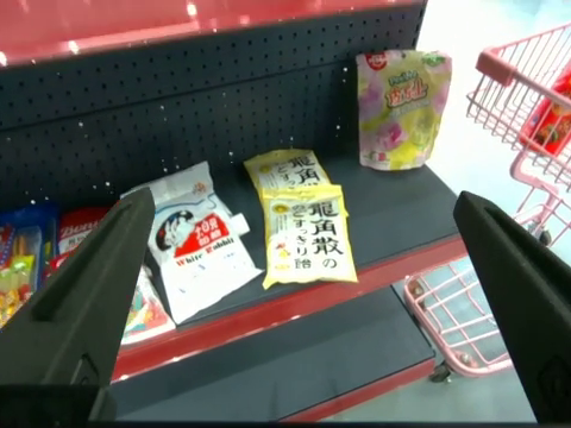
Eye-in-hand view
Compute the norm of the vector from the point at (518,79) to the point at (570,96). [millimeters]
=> 73 mm or so.
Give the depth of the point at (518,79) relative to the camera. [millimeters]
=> The point at (518,79) sits about 561 mm away.
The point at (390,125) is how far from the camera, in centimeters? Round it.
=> Depth: 68 cm.
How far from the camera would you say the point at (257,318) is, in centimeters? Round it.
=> About 54 cm.
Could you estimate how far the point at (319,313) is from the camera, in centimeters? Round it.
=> About 95 cm.
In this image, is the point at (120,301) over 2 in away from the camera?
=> Yes
